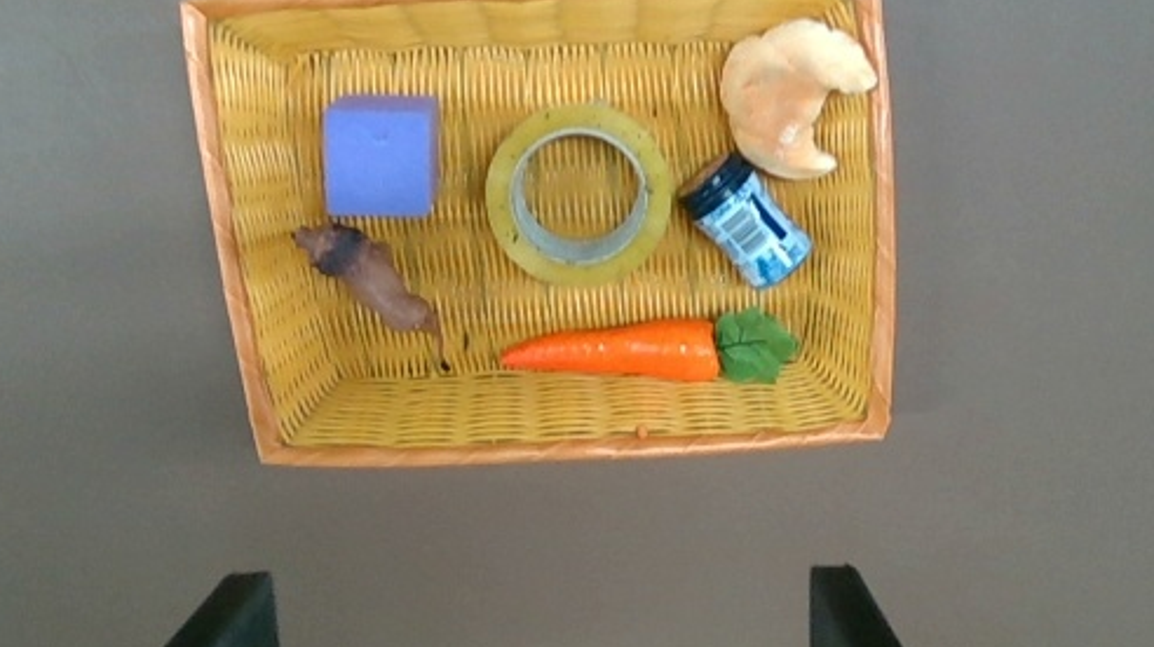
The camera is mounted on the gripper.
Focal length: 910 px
Q: Is the tape more likely than the basket located at (343, 390) to fit entirely within the robot hand?
A: Yes.
Q: Centered and lined up on top of the basket located at (343, 390), would the tape extend past both ends of it?
A: No.
Q: If this photo were printed on thin paper and viewed from the back against a light, which side would the basket located at (343, 390) be on, right or left?
A: Right.
